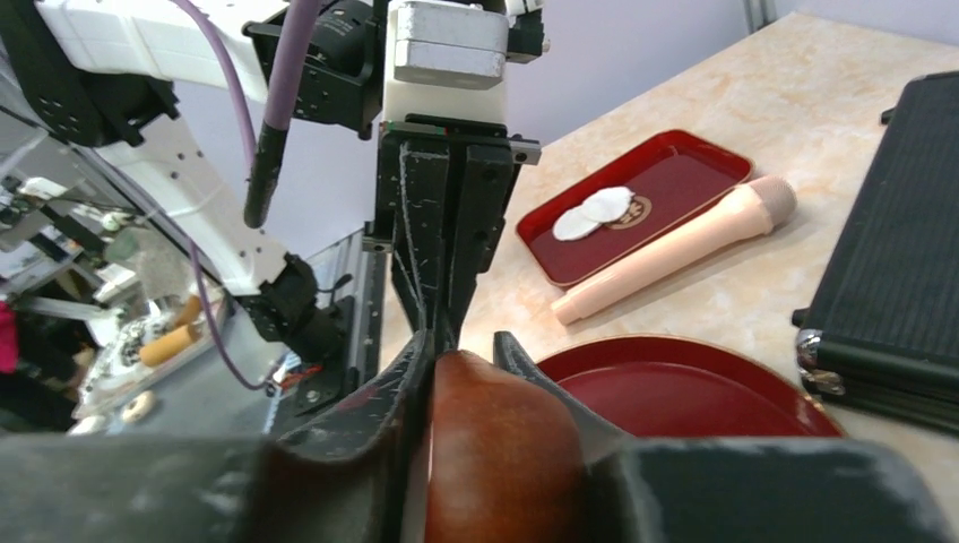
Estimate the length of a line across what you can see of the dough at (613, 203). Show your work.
Physical size: about 5.9 cm
Edges: (581, 210), (631, 200)
Apparent size = sqrt((631 - 581)^2 + (210 - 200)^2) = 51 px
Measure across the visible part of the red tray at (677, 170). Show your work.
Physical size: about 24.0 cm
Edges: (535, 257), (722, 148)
Apparent size = sqrt((722 - 535)^2 + (257 - 148)^2) = 216 px
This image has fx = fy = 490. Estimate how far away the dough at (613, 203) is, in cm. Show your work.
Depth = focal length * physical size / apparent size = 490 * 5.9 / 51 = 56.7 cm
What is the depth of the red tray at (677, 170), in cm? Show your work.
Depth = focal length * physical size / apparent size = 490 * 24.0 / 216 = 54.4 cm
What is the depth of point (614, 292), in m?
0.46
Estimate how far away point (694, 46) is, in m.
0.79
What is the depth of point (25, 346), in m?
2.30
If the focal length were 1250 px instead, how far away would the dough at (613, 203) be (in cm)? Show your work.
Depth = focal length * physical size / apparent size = 1250 * 5.9 / 51 = 144.6 cm
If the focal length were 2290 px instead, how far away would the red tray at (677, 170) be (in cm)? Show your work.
Depth = focal length * physical size / apparent size = 2290 * 24.0 / 216 = 254.4 cm
